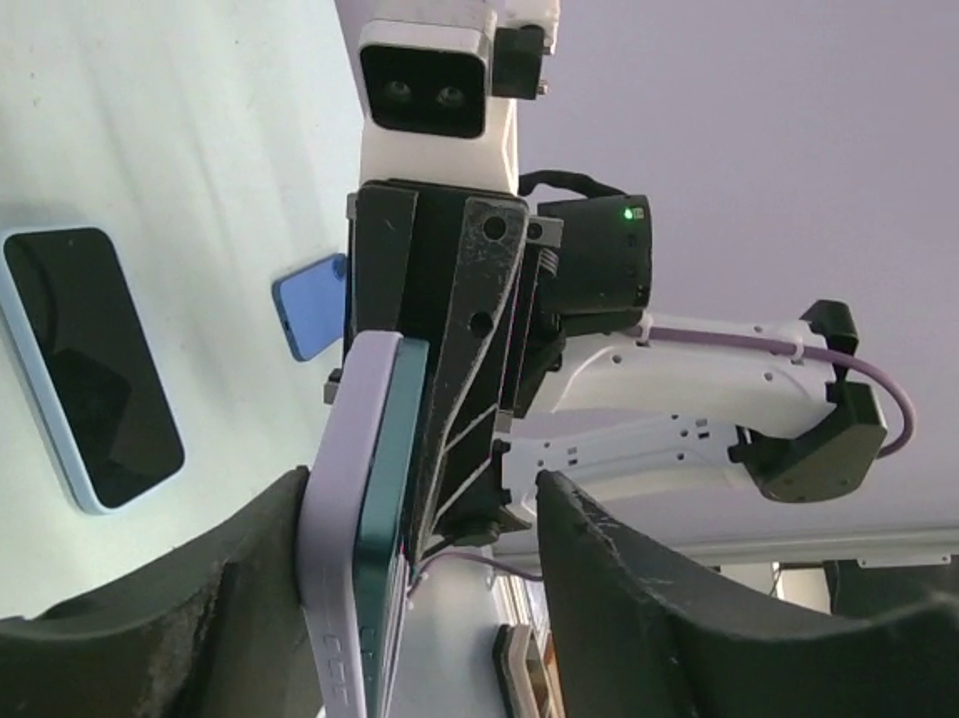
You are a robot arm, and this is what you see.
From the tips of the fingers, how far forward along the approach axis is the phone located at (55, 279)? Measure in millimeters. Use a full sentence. The remaining forward travel before the fingers are even with the phone located at (55, 279) is 176 mm.
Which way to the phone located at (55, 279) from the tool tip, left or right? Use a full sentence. Compared with the jaws, the phone located at (55, 279) is off to the left.
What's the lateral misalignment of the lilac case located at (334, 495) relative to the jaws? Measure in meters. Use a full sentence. The left/right displacement of the lilac case located at (334, 495) relative to the tool tip is 0.02 m to the left.
